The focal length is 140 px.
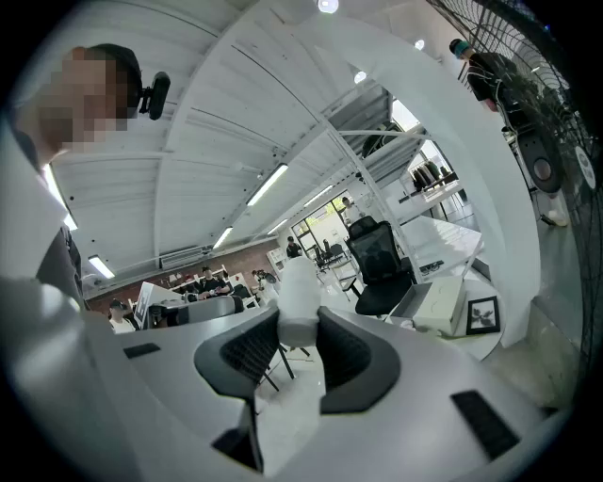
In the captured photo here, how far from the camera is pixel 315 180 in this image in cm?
456.0

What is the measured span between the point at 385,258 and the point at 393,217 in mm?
758

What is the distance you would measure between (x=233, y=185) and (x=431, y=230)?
347.0 cm

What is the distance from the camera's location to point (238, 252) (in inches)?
215.86

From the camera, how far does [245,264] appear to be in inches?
213.63

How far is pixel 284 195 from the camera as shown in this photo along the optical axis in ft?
14.480

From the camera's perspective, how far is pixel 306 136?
7.801 feet

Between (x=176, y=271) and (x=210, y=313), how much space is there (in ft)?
17.375

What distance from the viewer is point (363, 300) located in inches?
48.56

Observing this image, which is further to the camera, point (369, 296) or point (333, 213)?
point (333, 213)

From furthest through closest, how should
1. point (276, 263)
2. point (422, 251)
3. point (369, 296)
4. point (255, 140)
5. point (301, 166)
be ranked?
point (276, 263)
point (301, 166)
point (255, 140)
point (369, 296)
point (422, 251)

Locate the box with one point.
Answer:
[429,304]

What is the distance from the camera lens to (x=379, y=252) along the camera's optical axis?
1.385 m

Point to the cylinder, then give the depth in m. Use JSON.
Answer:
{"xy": [297, 297], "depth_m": 0.102}

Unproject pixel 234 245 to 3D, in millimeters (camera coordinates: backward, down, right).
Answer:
(-5387, 290, -2699)

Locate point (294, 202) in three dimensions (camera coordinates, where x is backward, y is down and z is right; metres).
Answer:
(-5.054, -1.284, -0.244)

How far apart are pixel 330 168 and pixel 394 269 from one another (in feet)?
12.732

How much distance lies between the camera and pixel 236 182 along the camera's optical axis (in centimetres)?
269.8

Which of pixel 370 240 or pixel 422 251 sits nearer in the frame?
pixel 422 251
